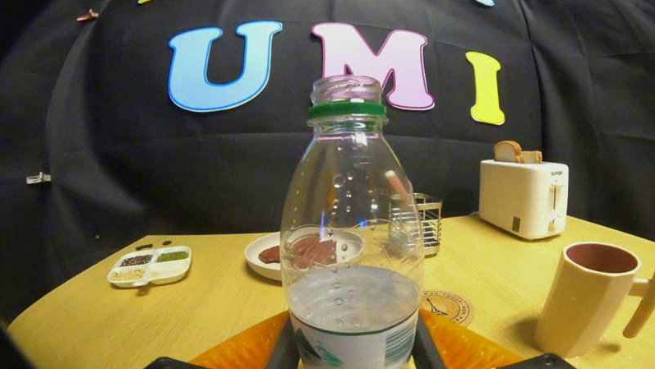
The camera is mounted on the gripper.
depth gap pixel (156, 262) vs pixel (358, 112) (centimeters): 29.8
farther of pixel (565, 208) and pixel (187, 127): pixel (187, 127)
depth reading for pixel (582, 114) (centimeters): 67.0
